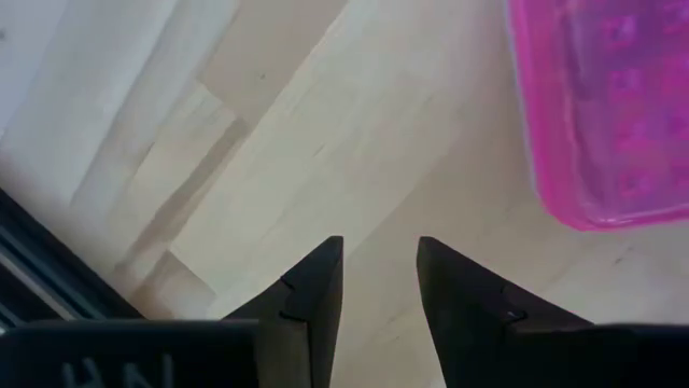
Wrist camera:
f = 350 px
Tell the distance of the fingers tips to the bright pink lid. Roughly 15.7 cm.
